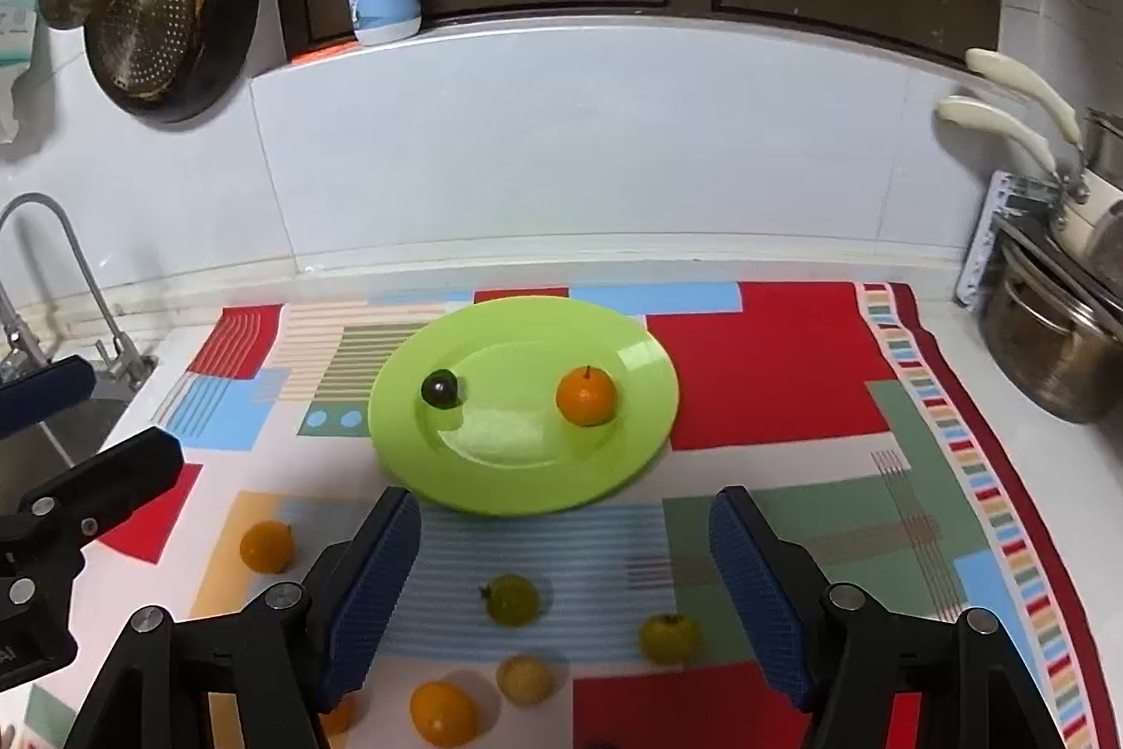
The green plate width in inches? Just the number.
8.5

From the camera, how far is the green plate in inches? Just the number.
13.0

